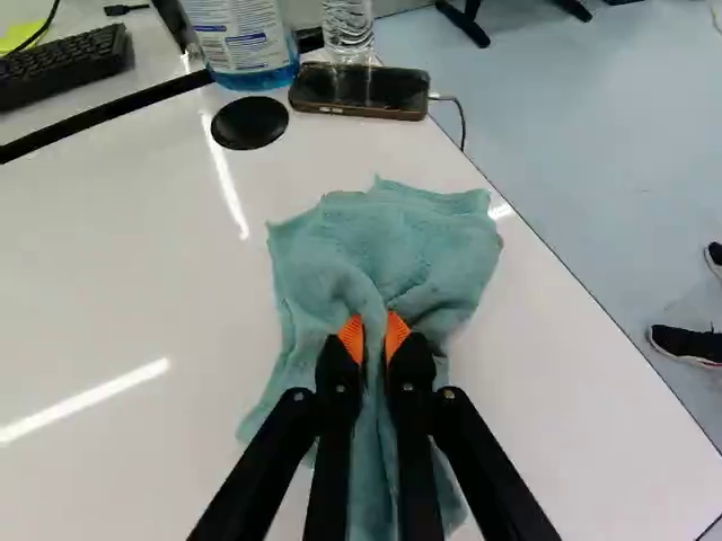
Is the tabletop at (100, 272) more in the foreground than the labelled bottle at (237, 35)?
Yep.
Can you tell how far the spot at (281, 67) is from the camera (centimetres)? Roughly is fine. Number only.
31
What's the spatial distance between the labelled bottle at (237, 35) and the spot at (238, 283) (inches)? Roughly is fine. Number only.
10
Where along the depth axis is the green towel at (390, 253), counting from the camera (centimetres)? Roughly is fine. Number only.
17
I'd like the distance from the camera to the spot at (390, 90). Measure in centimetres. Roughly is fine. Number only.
32
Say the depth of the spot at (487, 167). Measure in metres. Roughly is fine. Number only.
1.32
